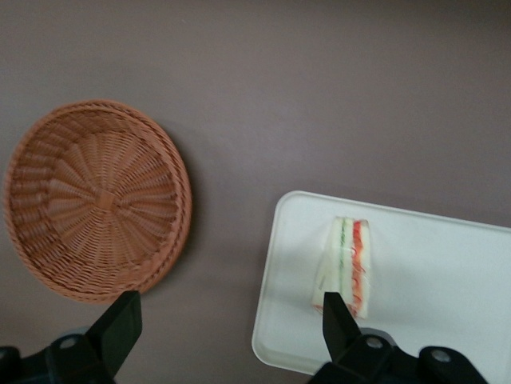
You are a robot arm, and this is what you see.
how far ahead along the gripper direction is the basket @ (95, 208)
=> 321 millimetres
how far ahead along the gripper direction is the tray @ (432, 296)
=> 262 millimetres
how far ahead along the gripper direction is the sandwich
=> 221 millimetres
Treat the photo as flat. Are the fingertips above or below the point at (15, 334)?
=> above
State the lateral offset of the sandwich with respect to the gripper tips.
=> right: 127 millimetres
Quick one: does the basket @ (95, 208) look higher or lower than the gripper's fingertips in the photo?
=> higher
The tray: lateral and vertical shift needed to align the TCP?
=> right: 267 millimetres, down: 138 millimetres
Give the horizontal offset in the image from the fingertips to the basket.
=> left: 239 millimetres
